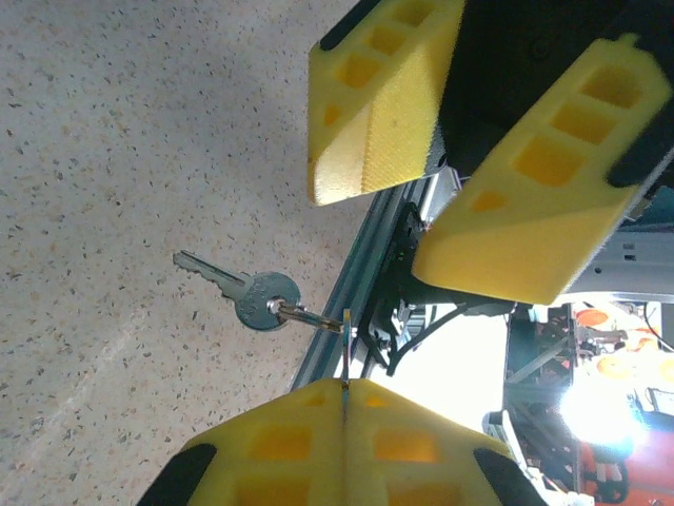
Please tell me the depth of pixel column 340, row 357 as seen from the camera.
14 inches
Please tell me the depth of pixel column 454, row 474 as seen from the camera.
2 inches
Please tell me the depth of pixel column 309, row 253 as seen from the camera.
13 inches
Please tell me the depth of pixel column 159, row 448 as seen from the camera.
8 inches
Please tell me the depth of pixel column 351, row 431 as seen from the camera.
3 inches
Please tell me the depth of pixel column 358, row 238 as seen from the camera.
16 inches
